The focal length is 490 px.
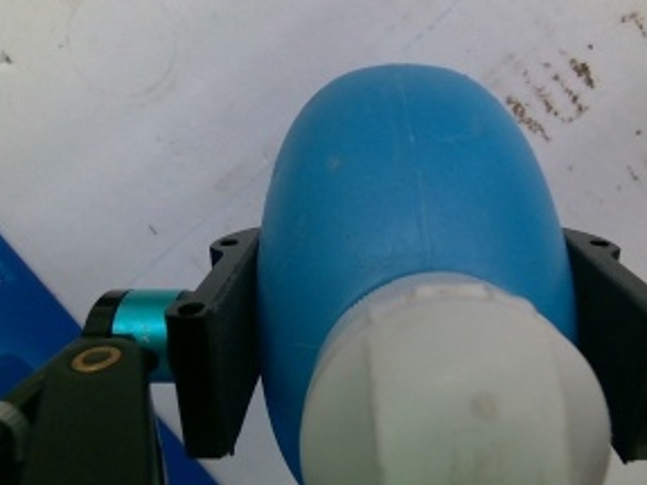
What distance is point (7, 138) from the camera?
24.0 centimetres

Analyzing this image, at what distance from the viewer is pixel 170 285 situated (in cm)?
24.2

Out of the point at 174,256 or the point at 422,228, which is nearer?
the point at 422,228

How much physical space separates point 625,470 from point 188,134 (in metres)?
0.28

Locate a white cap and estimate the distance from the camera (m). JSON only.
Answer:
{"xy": [458, 400], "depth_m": 0.052}

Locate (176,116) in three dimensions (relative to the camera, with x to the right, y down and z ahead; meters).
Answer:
(-0.067, -0.059, 0.234)

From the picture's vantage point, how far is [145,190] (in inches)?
9.37

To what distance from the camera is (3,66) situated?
9.33 inches

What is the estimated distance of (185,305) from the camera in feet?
0.27

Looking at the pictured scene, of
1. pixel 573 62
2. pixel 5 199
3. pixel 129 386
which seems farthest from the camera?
pixel 5 199

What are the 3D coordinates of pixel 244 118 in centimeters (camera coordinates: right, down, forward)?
(-3.6, -5.8, 23.2)

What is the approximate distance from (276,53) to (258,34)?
0.037ft

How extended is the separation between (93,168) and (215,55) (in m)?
0.08

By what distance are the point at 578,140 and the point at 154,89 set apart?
20.0 cm

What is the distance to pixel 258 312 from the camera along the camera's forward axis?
0.312ft

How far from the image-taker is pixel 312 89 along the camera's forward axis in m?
0.23

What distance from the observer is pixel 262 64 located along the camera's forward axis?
0.752 feet

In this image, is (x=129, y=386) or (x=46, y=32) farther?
(x=46, y=32)
